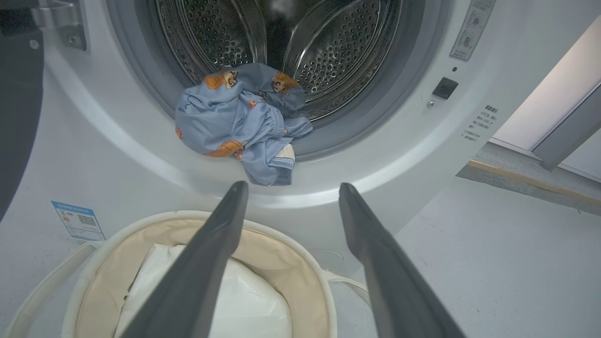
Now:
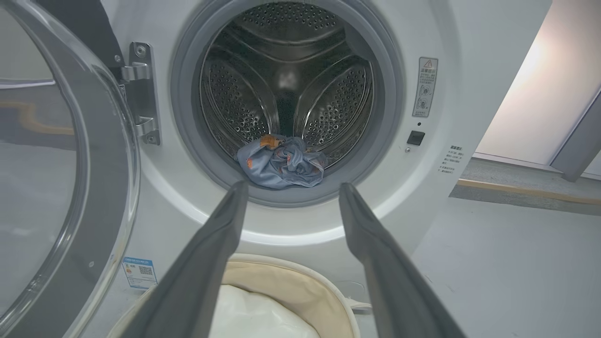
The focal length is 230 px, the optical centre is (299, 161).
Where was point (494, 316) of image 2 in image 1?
[460, 290]
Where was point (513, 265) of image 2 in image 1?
[484, 243]
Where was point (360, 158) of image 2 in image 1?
[368, 108]
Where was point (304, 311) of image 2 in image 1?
[274, 278]
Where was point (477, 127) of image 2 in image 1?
[522, 86]
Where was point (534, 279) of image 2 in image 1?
[502, 258]
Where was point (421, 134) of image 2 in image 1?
[453, 84]
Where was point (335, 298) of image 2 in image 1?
[312, 271]
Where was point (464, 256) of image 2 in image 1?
[439, 229]
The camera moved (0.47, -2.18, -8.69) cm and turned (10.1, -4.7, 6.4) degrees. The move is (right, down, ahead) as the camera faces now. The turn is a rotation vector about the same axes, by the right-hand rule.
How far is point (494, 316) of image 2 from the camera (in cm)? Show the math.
Match in image 1: (460, 290)
Lens distortion: too large to triangulate
Depth by eye ≈ 61.1 cm
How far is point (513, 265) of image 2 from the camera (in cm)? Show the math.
Match in image 1: (484, 243)
Lens distortion: too large to triangulate
Depth by eye ≈ 76.1 cm
